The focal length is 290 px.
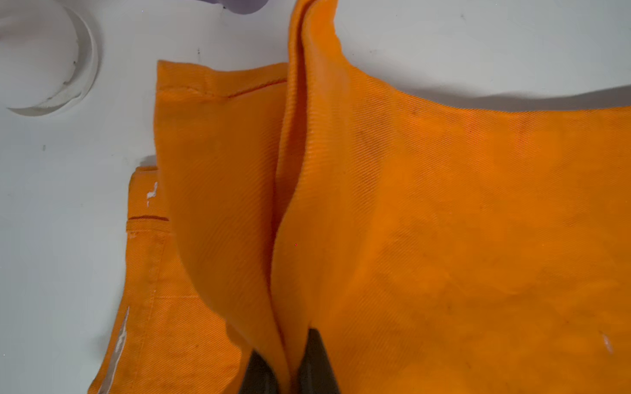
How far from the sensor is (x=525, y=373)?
0.232 m

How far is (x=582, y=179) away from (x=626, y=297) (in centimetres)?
8.7

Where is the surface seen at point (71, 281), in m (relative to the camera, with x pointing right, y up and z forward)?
(-0.239, -0.077, 0.272)

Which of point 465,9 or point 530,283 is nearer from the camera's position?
point 530,283

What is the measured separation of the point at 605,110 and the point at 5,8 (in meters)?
0.473

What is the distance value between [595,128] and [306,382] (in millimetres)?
304

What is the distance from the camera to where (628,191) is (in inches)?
9.80

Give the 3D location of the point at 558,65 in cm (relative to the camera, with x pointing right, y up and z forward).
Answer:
(22.0, 11.4, 27.4)

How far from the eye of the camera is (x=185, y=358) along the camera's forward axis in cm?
25.5

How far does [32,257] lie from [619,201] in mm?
528

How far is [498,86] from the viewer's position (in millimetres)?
274

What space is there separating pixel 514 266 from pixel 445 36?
20.1 centimetres

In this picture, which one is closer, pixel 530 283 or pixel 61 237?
pixel 530 283

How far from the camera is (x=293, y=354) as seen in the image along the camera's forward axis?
0.083 meters

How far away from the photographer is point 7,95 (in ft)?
0.744

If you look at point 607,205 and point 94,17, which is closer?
point 607,205

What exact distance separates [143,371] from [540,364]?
0.319 m

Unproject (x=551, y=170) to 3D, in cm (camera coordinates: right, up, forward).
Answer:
(19.1, 2.2, 24.9)

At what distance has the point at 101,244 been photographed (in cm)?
27.3

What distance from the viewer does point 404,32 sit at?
0.916 feet

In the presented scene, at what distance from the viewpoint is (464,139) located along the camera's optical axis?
247 millimetres
